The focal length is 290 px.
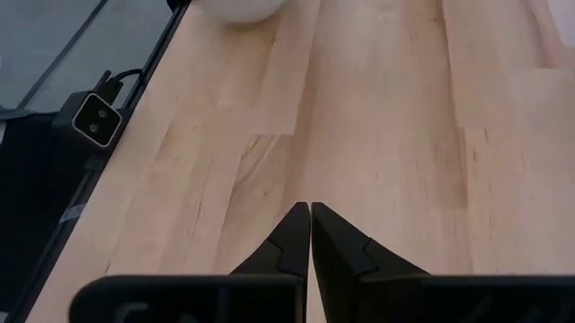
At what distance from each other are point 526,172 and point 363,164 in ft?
0.389

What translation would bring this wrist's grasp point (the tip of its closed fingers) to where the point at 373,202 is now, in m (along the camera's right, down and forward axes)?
(0.058, 0.012, 0.119)

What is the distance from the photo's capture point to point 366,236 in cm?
7.7

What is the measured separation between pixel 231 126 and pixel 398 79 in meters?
0.170

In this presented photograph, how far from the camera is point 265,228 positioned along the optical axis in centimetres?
23.5

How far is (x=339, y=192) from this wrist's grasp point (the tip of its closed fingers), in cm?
13.3

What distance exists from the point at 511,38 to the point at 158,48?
0.403m

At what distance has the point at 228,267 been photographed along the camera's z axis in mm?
226

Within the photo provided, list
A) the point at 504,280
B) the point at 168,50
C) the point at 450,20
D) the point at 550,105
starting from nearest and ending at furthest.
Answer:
the point at 504,280
the point at 550,105
the point at 450,20
the point at 168,50

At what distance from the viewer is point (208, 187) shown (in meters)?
0.265

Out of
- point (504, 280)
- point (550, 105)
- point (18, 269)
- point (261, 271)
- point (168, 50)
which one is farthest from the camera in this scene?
point (168, 50)

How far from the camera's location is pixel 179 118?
0.315 meters

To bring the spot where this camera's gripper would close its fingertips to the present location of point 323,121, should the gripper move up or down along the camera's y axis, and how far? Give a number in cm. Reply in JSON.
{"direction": "up", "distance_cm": 5.8}

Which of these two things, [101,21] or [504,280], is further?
[101,21]

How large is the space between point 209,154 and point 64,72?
206.4 cm

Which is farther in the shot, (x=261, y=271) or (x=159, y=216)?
(x=159, y=216)

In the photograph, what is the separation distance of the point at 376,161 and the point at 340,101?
0.242 feet

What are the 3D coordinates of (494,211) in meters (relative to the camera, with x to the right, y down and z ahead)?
(0.150, 0.034, 0.207)

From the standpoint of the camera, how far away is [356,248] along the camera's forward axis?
0.230 ft

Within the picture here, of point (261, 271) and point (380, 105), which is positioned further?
point (380, 105)

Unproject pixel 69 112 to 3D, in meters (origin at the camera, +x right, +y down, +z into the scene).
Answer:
(-0.207, -0.049, 0.278)

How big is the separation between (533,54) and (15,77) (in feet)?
8.545

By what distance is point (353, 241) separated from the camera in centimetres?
7.4

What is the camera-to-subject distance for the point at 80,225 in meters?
0.273

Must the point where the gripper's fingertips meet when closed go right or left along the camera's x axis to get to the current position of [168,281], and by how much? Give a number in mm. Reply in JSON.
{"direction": "left", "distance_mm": 25}

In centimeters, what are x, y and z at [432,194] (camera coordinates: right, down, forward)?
(11.2, 2.3, 22.2)

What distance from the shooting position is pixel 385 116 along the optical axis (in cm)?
26.4
